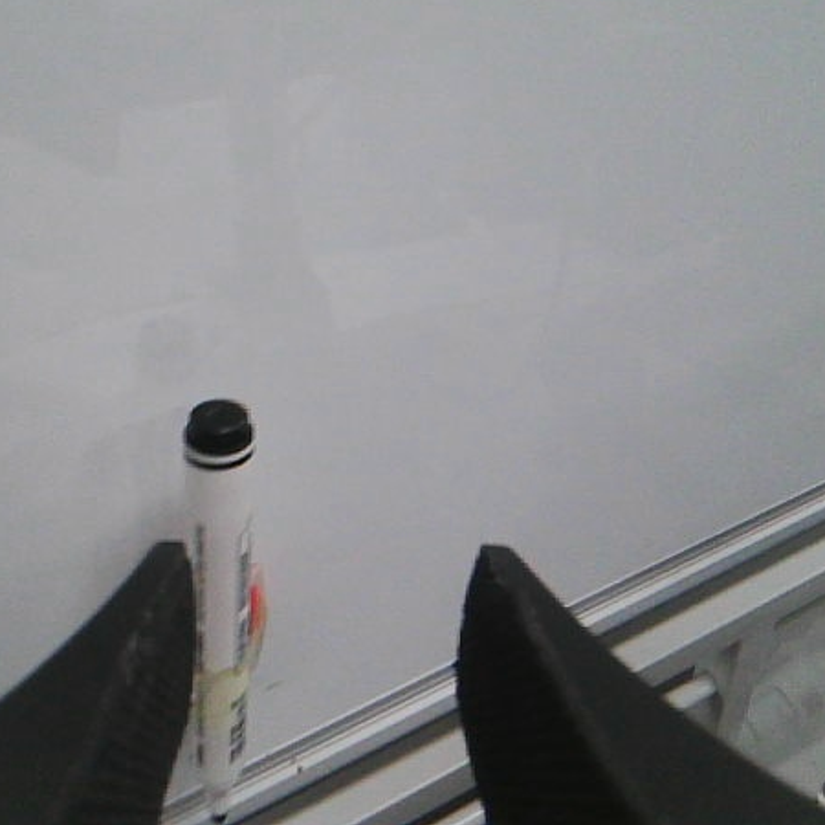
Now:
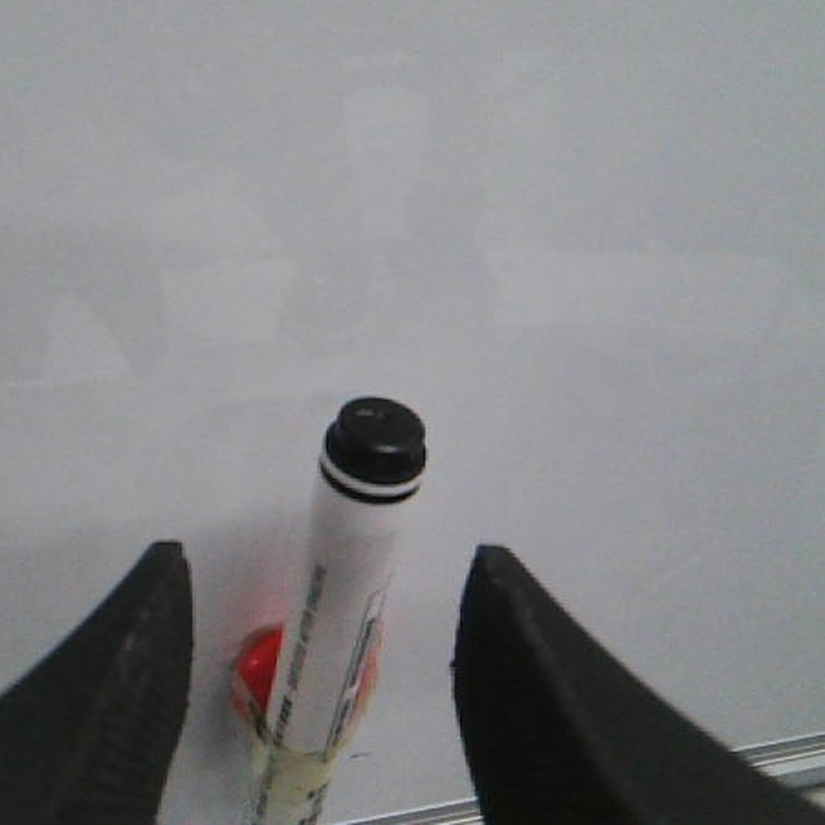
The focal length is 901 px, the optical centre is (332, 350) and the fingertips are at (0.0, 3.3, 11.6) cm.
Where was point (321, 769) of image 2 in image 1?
[237, 680]
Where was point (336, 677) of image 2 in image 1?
[229, 605]
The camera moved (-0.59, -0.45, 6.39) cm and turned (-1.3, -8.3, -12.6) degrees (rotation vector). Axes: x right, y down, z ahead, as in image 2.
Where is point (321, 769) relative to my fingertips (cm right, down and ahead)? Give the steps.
Same point in image 1: (237, 680)
Lens distortion: small
With the camera's turn undone = (237, 680) rotated by (1.3, 8.3, 12.6) degrees = (301, 640)
Parallax in y = 640 − 769 = -129 px
Pixels from centre = 640 − 350 = 290 px
Depth = (focal length × move down − pixels from centre × move ahead) / parallax = (901 × (-0.45) − 290 × 6.39) / (-129) = (-405.45 − 1853.1) / (-129) = -2258.55 / (-129) = 17.5 cm
Right of the camera = (x − centre x) × depth / focal length = (321 − 332) × 17.5 / 901 = -0.2 cm
Down from the camera = (y − centre y) × depth / focal length = (769 − 350) × 17.5 / 901 = 8.1 cm
Offset = (right, down, depth) − fingertips = (-0.2, 8.1, 17.5) − (0.0, 3.3, 11.6) = (-0.2, 4.8, 5.9) cm
Between the fingers? no
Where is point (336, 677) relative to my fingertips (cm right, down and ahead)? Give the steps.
Same point in image 1: (229, 605)
Lens distortion: small
With the camera's turn undone = (229, 605) rotated by (1.3, 8.3, 12.6) degrees = (309, 567)
Parallax in y = 567 − 677 = -110 px
Pixels from centre = 567 − 350 = 217 px
Depth = (focal length × move down − pixels from centre × move ahead) / parallax = (901 × (-0.45) − 217 × 6.39) / (-110) = (-405.45 − 1386.63) / (-110) = -1792.08 / (-110) = 16.3 cm
Right of the camera = (x − centre x) × depth / focal length = (336 − 332) × 16.3 / 901 = 0.1 cm
Down from the camera = (y − centre y) × depth / focal length = (677 − 350) × 16.3 / 901 = 5.9 cm
Offset = (right, down, depth) − fingertips = (0.1, 5.9, 16.3) − (0.0, 3.3, 11.6) = (0.1, 2.6, 4.7) cm
Between the fingers? no
